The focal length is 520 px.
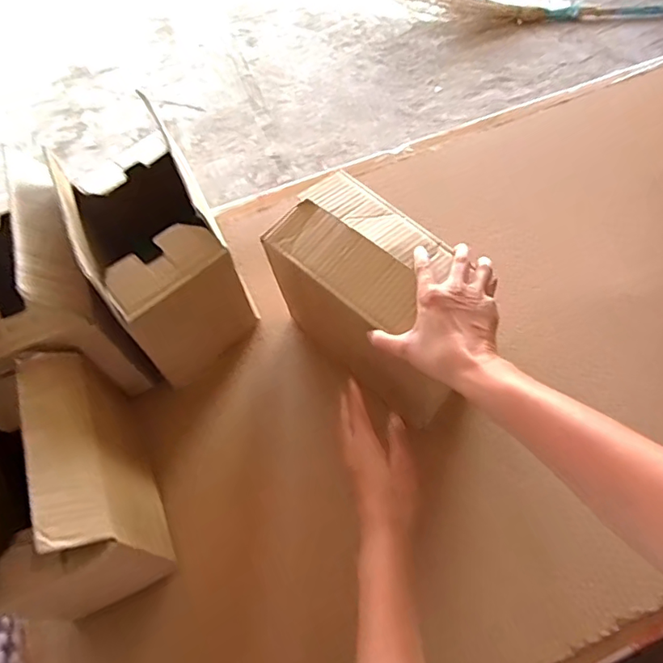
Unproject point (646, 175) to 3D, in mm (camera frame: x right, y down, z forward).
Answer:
(469, -233, 720)

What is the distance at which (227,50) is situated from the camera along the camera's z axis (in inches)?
93.12

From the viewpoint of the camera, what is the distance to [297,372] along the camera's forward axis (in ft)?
2.148

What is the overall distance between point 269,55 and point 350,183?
2.089 m

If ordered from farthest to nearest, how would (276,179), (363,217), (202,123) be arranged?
(202,123), (276,179), (363,217)

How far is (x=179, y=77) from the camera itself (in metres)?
2.296

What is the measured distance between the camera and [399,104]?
80.18 inches

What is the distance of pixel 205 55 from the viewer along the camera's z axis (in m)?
2.354

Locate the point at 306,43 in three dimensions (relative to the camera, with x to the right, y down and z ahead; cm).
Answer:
(-11.7, -135.1, 235.5)

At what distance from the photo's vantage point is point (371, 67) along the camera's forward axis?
2190 millimetres

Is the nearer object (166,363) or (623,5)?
(166,363)

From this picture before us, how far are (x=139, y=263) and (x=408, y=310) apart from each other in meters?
0.283

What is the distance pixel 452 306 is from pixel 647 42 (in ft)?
7.766

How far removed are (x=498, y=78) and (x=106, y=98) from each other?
5.477 ft

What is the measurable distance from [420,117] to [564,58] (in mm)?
724

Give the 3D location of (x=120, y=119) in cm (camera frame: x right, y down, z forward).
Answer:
(-86.7, -88.1, 216.4)

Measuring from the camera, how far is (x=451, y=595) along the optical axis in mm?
505

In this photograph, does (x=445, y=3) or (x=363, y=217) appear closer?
(x=363, y=217)

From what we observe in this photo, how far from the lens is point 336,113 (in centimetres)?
202.6

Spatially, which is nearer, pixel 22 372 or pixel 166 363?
pixel 22 372

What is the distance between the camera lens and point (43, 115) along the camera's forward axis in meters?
2.209

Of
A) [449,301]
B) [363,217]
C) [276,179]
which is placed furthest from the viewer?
[276,179]

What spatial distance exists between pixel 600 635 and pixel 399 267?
15.06 inches
